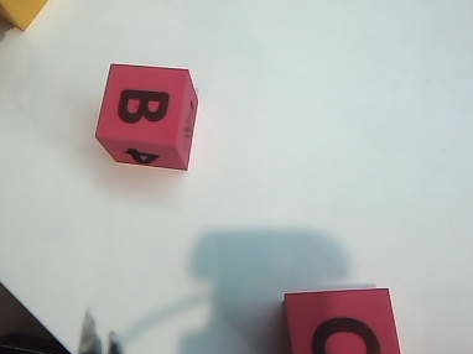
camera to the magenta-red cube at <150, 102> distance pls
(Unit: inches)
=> Estimated at 13.4 inches.
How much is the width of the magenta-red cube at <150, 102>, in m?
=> That'd be about 0.061 metres.
